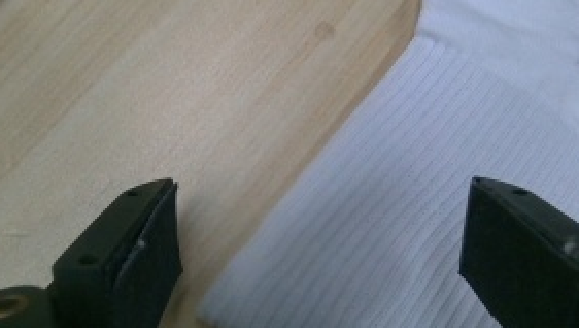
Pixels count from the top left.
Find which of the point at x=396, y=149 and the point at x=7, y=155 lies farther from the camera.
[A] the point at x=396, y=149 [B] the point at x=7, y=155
[A]
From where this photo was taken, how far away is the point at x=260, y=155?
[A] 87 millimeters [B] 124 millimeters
[B]
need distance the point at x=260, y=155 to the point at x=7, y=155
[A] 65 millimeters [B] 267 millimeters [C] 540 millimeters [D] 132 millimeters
[A]
